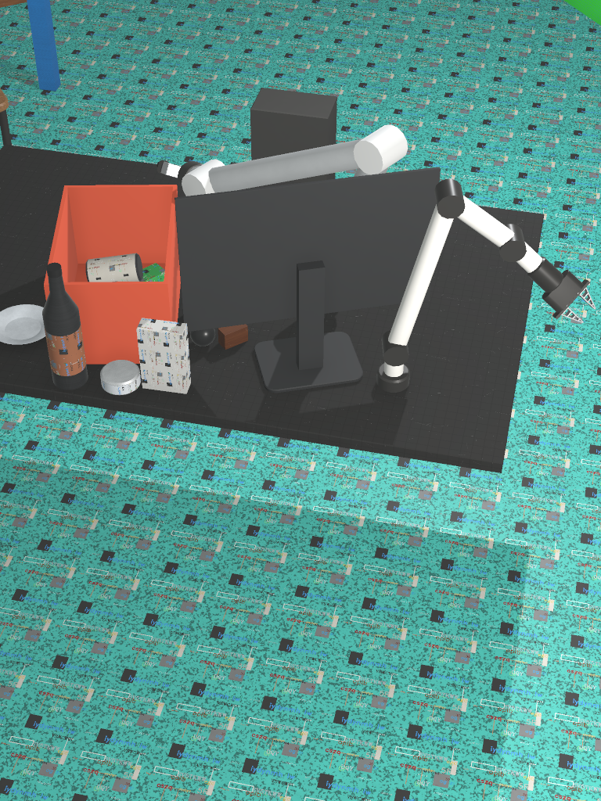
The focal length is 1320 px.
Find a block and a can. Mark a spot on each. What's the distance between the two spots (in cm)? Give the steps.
Block: pixel (232, 335), depth ≈ 295.0 cm
Can: pixel (115, 268), depth ≈ 304.0 cm
Offset across the image ≈ 31.7 cm
Depth offset = 304.0 - 295.0 = 9.0 cm
Distance = sqrt(offset across the image^2 + depth offset^2) = sqrt(31.7^2 + 9.0^2) = 33.0 cm
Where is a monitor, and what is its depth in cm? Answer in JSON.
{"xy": [302, 264], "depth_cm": 273.2}
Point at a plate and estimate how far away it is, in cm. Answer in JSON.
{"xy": [22, 325], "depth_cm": 302.0}
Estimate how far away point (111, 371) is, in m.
2.852
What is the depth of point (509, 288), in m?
3.135
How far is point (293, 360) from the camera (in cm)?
292.1
